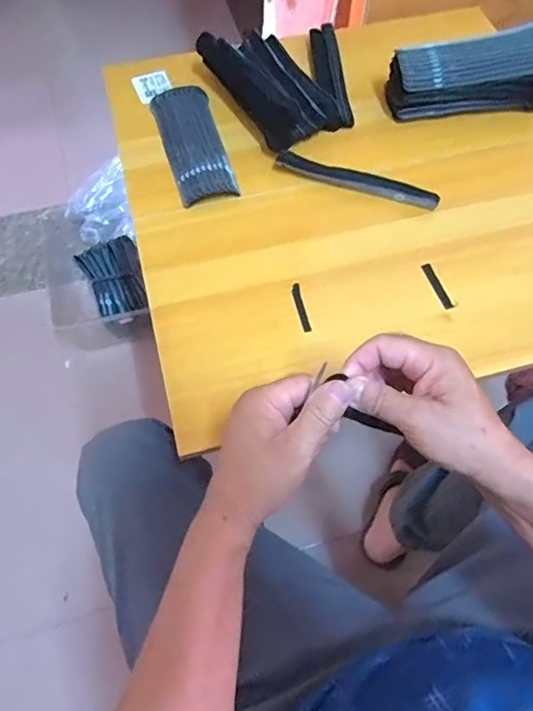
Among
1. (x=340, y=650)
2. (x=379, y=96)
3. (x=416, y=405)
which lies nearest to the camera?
(x=416, y=405)

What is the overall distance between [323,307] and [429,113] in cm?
31.9

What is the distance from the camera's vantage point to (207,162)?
2.009ft

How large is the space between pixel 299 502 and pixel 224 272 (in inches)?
20.19

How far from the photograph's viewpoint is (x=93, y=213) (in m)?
1.10

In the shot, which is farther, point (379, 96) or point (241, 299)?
point (379, 96)

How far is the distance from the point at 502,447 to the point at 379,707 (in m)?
0.20

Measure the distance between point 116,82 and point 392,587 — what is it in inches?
36.00

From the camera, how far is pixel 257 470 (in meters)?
0.34

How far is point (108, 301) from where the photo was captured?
1.03m

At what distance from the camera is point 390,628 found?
0.49m

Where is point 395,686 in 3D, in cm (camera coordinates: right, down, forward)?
(9.2, 23.6, 35.3)

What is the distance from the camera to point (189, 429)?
0.48 meters

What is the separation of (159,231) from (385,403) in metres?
0.37

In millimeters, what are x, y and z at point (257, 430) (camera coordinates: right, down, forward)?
(-6, 52, 344)

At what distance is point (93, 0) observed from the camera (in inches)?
64.99

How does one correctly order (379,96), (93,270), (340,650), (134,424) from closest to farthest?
(340,650), (134,424), (379,96), (93,270)

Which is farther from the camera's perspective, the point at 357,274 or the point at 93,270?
the point at 93,270

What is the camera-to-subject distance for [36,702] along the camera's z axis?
0.98 m

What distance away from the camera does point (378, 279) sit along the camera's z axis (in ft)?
1.84

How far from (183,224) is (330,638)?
0.47 metres

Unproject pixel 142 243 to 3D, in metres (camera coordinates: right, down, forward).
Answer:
(-0.143, -0.130, 0.574)

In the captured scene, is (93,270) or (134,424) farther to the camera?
(93,270)
